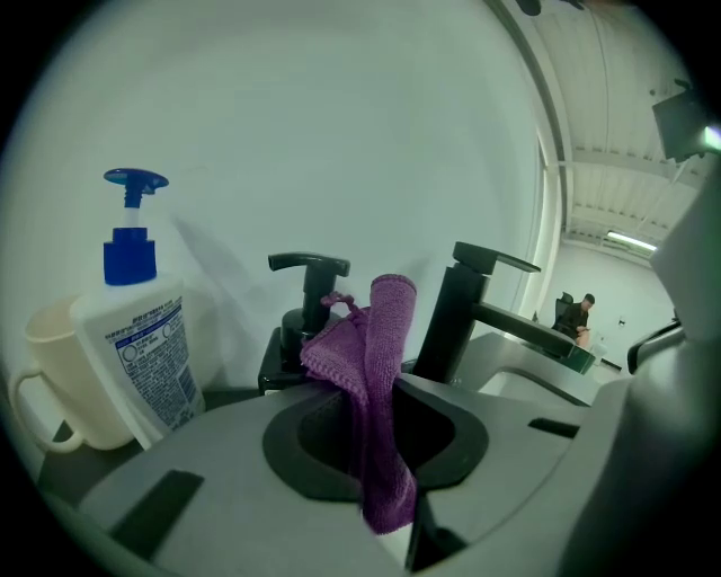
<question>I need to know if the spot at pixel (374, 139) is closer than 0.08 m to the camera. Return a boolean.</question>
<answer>false</answer>
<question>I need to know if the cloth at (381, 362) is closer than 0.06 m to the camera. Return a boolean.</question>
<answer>false</answer>
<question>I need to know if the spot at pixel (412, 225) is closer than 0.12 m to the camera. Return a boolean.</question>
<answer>false</answer>
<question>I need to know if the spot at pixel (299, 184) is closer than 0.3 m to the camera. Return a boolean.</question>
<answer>true</answer>
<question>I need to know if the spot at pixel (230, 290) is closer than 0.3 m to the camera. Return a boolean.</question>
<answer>true</answer>
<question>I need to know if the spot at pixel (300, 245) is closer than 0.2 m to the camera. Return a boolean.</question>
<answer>true</answer>
